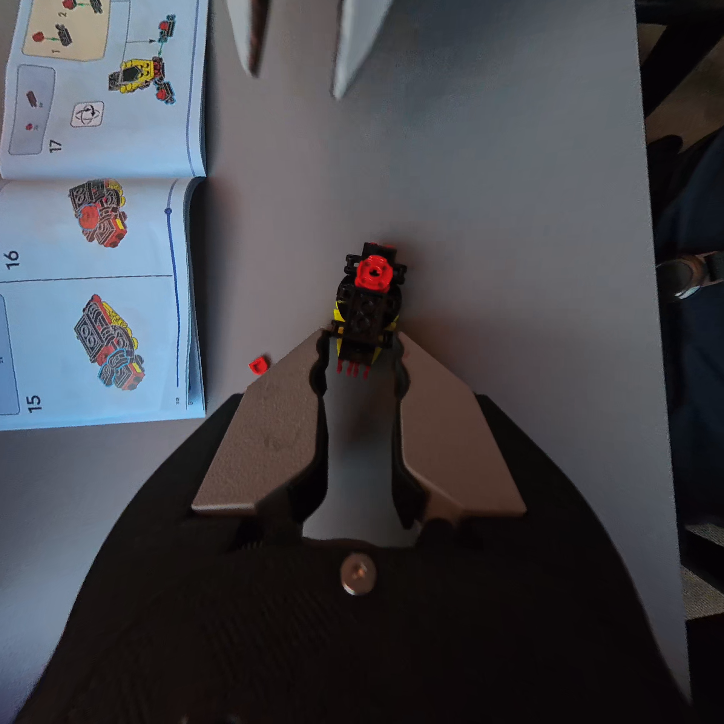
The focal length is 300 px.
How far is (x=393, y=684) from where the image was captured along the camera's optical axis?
0.129ft

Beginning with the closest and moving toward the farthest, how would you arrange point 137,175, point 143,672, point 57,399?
point 143,672
point 57,399
point 137,175

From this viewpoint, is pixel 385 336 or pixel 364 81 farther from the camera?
pixel 364 81

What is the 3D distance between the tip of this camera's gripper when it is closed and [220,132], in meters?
0.14

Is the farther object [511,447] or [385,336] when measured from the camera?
[385,336]

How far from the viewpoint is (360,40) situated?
0.10m

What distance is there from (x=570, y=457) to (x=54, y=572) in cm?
24.6

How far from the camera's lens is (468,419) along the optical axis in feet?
0.28

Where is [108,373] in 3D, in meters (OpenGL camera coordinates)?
(-0.116, -0.005, -0.139)

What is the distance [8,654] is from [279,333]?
0.588 ft

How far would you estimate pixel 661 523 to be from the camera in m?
0.15

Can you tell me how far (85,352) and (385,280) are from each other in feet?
0.46

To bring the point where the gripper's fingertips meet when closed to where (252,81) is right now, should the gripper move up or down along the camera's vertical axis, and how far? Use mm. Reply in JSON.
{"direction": "up", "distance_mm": 145}

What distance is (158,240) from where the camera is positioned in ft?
0.45

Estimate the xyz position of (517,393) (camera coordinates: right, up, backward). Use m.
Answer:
(0.080, -0.016, -0.156)

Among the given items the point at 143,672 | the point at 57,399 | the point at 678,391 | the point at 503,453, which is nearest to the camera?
the point at 143,672

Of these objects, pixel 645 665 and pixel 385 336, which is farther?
pixel 385 336

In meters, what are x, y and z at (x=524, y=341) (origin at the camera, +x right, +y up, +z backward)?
(0.085, 0.011, -0.160)

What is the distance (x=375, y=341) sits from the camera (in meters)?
0.13

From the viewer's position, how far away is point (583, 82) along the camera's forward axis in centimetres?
18.3

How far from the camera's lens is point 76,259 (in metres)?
0.14

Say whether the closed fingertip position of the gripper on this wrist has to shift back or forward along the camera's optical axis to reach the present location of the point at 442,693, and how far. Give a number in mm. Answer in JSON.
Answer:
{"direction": "back", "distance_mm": 114}

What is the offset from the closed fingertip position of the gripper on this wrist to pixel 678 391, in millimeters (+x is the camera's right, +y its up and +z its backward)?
(211, -35, -50)

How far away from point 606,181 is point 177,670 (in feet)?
0.84

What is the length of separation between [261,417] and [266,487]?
2.3cm

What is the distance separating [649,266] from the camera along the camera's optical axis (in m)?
0.17

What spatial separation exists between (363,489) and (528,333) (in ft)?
0.38
